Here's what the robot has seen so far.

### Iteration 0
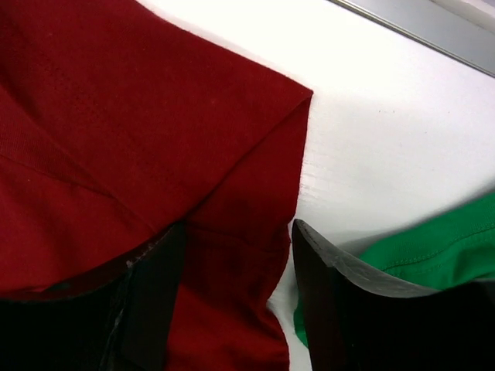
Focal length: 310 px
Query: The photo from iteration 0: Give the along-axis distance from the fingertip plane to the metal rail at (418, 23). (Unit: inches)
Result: 3.2 inches

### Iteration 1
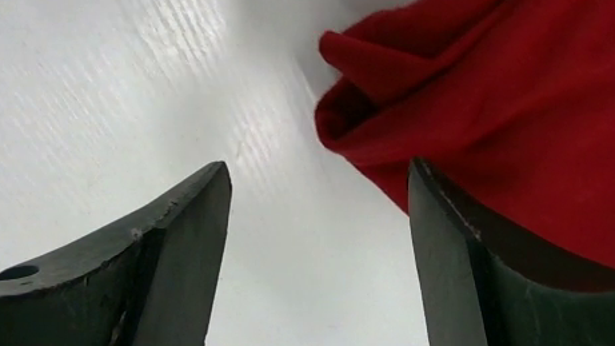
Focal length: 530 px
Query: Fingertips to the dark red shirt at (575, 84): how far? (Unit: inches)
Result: 3.5 inches
